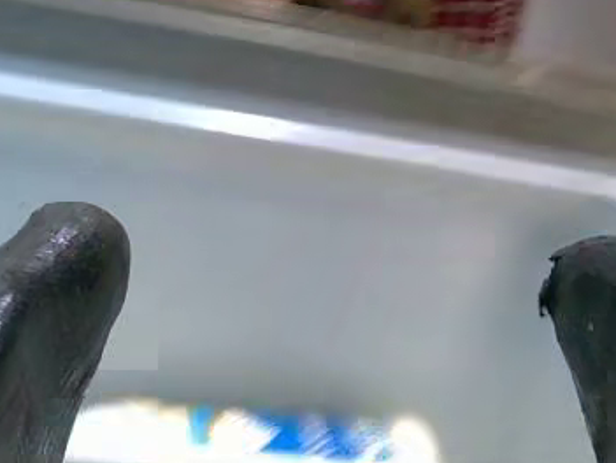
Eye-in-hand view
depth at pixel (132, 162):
21.5 centimeters
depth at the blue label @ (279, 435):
22.9 centimeters
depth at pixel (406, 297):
23.7 centimeters
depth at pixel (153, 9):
21.7 centimeters
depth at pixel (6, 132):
20.7 centimeters
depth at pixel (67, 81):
21.3 centimeters
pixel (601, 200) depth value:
23.7 centimeters
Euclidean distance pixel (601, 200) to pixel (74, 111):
17.0 centimeters
